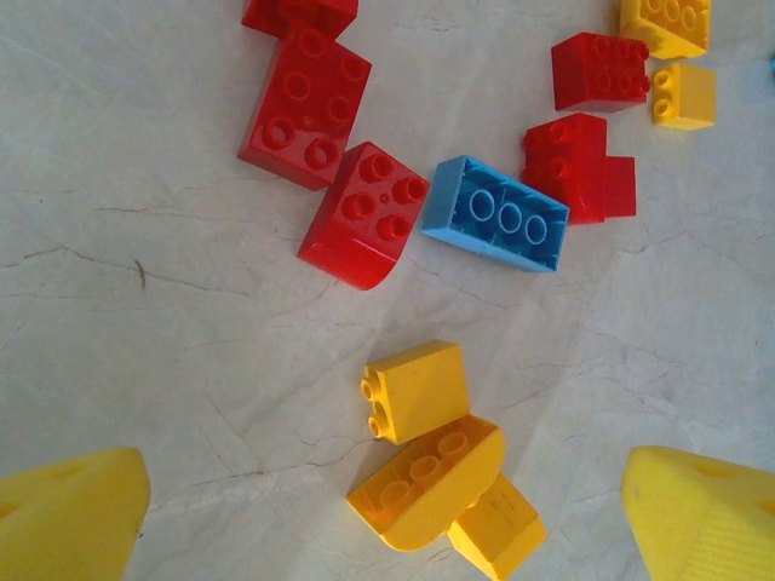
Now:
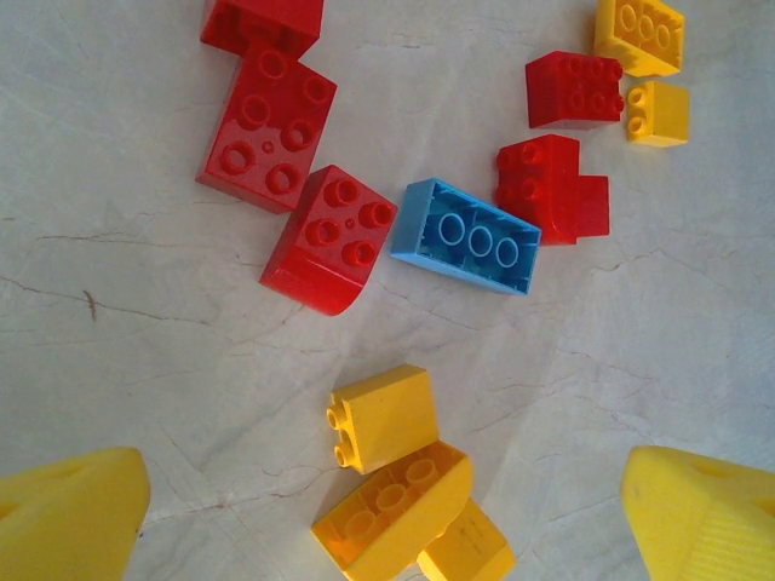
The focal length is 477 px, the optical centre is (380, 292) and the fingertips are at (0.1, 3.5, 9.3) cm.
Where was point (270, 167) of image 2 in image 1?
[309, 142]
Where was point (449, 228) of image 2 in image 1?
[480, 204]
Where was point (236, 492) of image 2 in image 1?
[275, 459]
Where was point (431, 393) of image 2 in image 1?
[462, 369]
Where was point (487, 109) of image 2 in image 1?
[514, 91]
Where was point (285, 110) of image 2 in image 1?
[323, 87]
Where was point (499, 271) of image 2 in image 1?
[528, 248]
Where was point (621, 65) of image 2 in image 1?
[647, 47]
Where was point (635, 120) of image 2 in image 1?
[661, 102]
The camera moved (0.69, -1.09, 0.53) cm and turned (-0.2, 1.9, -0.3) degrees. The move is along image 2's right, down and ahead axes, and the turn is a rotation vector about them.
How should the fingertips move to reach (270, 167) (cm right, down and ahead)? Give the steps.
In image 1: (309, 142)
Lens distortion: small
With the camera's turn undone = (309, 142) rotated by (0.2, -1.9, 0.3) degrees = (293, 139)
Parallax in y = 139 - 167 = -28 px
Pixels from centre = 139 - 292 = -153 px
Depth = (focal length * move down - pixels from centre * move ahead) / parallax = (477 * (-1.09) - (-153) * 0.53) / (-28) = (-519.93 - (-81.09)) / (-28) = -438.84 / (-28) = 15.7 cm
Right of the camera = (x - centre x) * depth / focal length = (270 - 380) * 15.7 / 477 = -3.6 cm
Down from the camera = (y - centre y) * depth / focal length = (167 - 292) * 15.7 / 477 = -4.1 cm
From the fingertips = (right, down, depth) - fingertips = (-3.6, -4.1, 15.7) - (0.1, 3.5, 9.3) = (-3.7, -7.6, 6.4) cm
Would the fingertips close on that exact spot? no
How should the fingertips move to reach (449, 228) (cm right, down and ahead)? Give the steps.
In image 1: (480, 204)
Lens distortion: small
With the camera's turn undone = (480, 204) rotated by (0.2, -1.9, 0.3) degrees = (464, 203)
Parallax in y = 203 - 228 = -25 px
Pixels from centre = 203 - 292 = -89 px
Depth = (focal length * move down - pixels from centre * move ahead) / parallax = (477 * (-1.09) - (-89) * 0.53) / (-25) = (-519.93 - (-47.17)) / (-25) = -472.76 / (-25) = 18.9 cm
Right of the camera = (x - centre x) * depth / focal length = (449 - 380) * 18.9 / 477 = 2.7 cm
Down from the camera = (y - centre y) * depth / focal length = (228 - 292) * 18.9 / 477 = -2.5 cm
From the fingertips = (right, down, depth) - fingertips = (2.7, -2.5, 18.9) - (0.1, 3.5, 9.3) = (2.6, -6.0, 9.6) cm
Would the fingertips close on that exact spot? no
